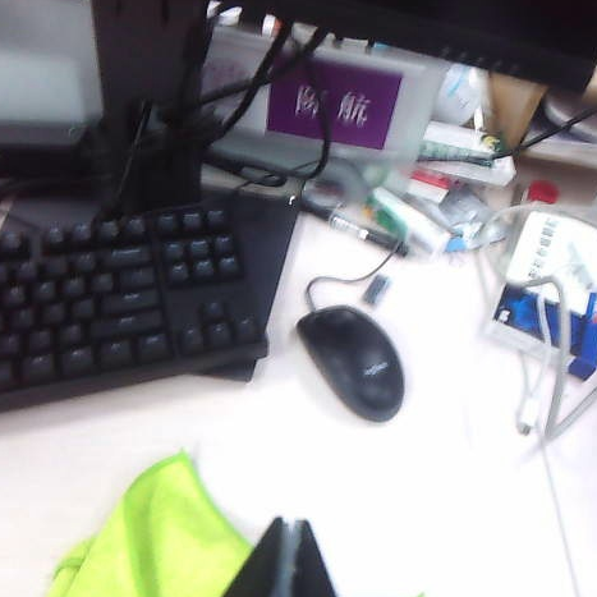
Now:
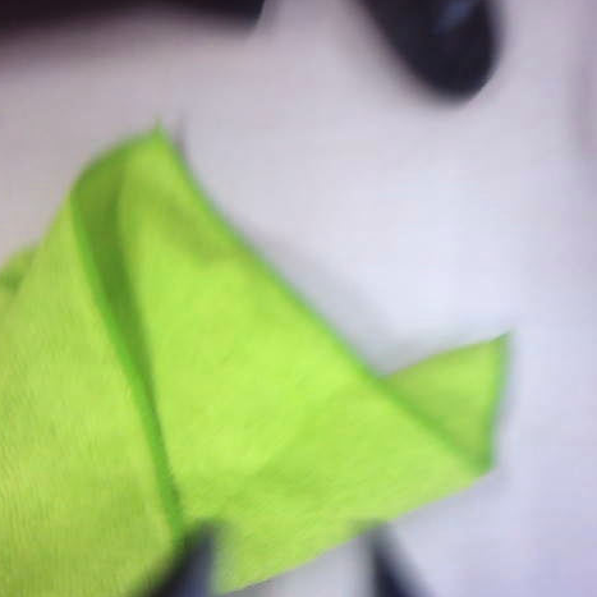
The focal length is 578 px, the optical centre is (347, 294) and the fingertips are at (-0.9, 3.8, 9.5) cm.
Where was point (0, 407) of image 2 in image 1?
out of view
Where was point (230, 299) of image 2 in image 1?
[223, 573]
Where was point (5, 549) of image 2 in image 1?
out of view
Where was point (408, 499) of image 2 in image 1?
out of view
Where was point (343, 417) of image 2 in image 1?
out of view
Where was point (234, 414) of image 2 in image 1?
out of view
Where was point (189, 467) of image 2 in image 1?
out of view
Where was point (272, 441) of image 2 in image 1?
out of view
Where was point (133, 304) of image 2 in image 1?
[156, 578]
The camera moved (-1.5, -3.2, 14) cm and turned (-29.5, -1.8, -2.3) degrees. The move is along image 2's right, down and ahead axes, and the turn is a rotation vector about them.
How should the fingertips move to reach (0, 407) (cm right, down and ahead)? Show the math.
In image 1: out of view, so can't triangulate
Depth by eye ≈ 21.7 cm
Right of the camera = (x − centre x) × depth ÷ focal length = (0 − 347) × 21.7 ÷ 578 = -13.0 cm
Down from the camera = (y − centre y) × depth ÷ focal length = (407 − 294) × 21.7 ÷ 578 = 4.2 cm
Offset = (right, down, depth) − fingertips = (-13.0, 4.2, 21.7) − (-0.9, 3.8, 9.5) = (-12.1, 0.4, 12.2) cm
Would the fingertips close on that exact spot? no
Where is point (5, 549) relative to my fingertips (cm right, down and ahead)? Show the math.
In image 1: out of view, so can't triangulate
Depth by eye ≈ 20.8 cm
Right of the camera = (x − centre x) × depth ÷ focal length = (5 − 347) × 20.8 ÷ 578 = -12.3 cm
Down from the camera = (y − centre y) × depth ÷ focal length = (549 − 294) × 20.8 ÷ 578 = 9.2 cm
Offset = (right, down, depth) − fingertips = (-12.3, 9.2, 20.8) − (-0.9, 3.8, 9.5) = (-11.4, 5.4, 11.3) cm
Would the fingertips close on that exact spot? no
